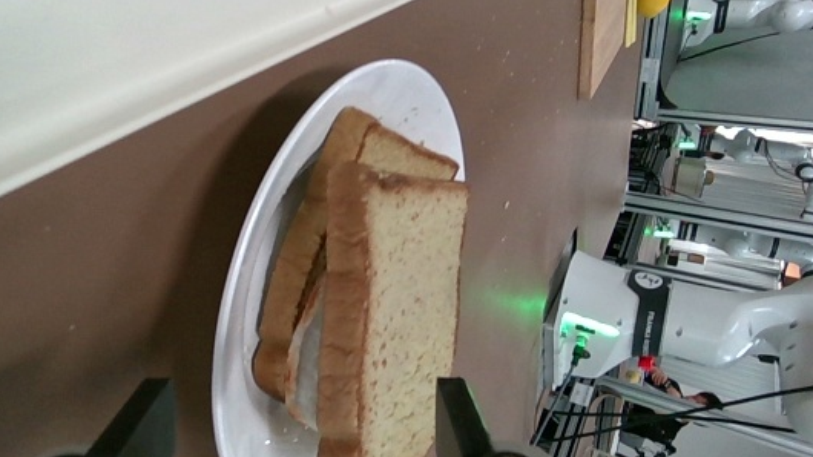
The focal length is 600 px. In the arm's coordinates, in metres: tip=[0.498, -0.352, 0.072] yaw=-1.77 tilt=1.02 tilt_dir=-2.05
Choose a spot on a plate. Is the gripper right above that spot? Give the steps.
Plate: at (267, 453)
Where the gripper would land: (124, 323)
Gap right in the image ≈ 0.042 m
Gap up in the image ≈ -0.079 m
Image right, in the arm's axes = (cos(yaw), sin(yaw)) = (cos(-1.77), sin(-1.77)) = (-0.198, -0.980)
Image up, in the arm's axes = (-sin(yaw), cos(yaw)) = (0.980, -0.198)
Move = gap right × image right + gap up × image up = 0.042 × (-0.198, -0.980) + (-0.079) × (0.980, -0.198) = (-0.086, -0.026) m
New position = tip + move = (0.498, -0.352) + (-0.086, -0.026) = (0.412, -0.378) m
Length of the move = √((-0.086)² + (-0.026)²) = 0.090 m
Lined up (within 0.02 m)? 0.090 ≥ 0.02, so no
